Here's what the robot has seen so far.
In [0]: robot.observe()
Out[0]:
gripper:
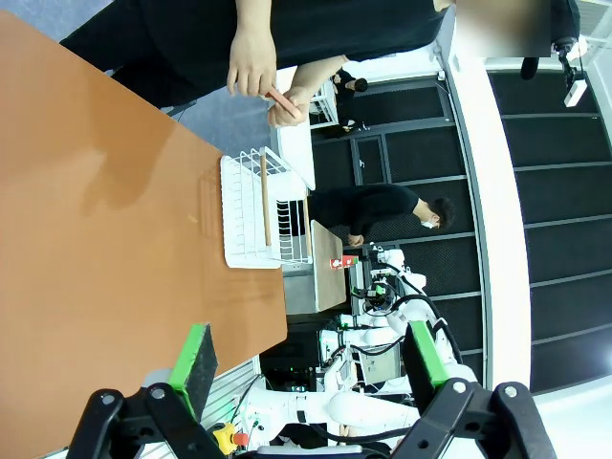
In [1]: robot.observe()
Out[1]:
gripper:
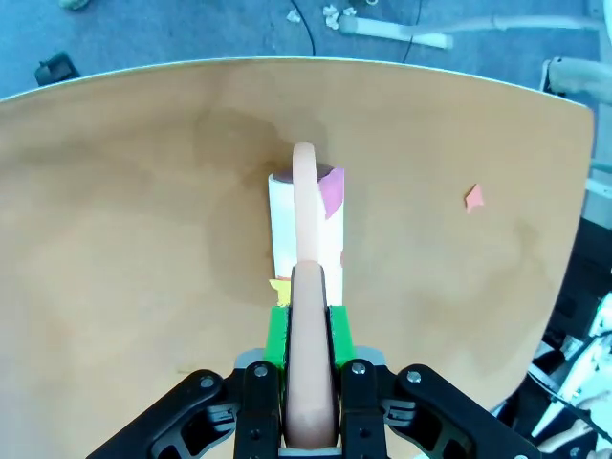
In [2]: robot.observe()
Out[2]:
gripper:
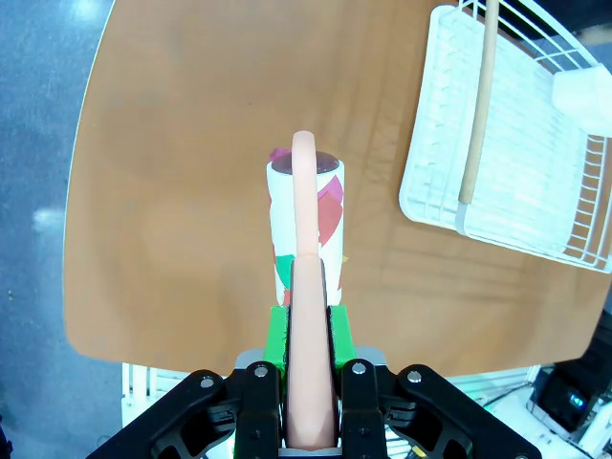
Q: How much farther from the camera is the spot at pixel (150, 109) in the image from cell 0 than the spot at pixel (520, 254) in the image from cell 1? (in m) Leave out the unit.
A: 0.23
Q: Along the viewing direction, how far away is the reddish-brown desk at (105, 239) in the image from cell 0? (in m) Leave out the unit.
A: 0.50
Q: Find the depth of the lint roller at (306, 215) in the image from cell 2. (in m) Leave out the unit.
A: 0.16
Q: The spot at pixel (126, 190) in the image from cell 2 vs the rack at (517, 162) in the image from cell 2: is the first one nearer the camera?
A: yes
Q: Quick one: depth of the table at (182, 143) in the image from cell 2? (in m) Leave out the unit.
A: 0.36
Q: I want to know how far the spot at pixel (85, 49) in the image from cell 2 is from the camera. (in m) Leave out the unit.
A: 0.98
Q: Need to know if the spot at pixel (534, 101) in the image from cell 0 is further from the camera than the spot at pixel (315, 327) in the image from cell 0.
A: yes
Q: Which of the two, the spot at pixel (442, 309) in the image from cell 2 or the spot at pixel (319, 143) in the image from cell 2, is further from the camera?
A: spot at pixel (442, 309) in the image from cell 2
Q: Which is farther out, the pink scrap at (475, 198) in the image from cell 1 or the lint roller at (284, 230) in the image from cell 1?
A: pink scrap
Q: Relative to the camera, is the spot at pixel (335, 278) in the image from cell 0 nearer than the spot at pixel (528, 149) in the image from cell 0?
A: yes
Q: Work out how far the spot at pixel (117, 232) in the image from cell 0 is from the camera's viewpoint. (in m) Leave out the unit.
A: 0.53
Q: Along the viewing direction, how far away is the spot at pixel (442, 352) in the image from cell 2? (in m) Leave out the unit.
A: 0.53
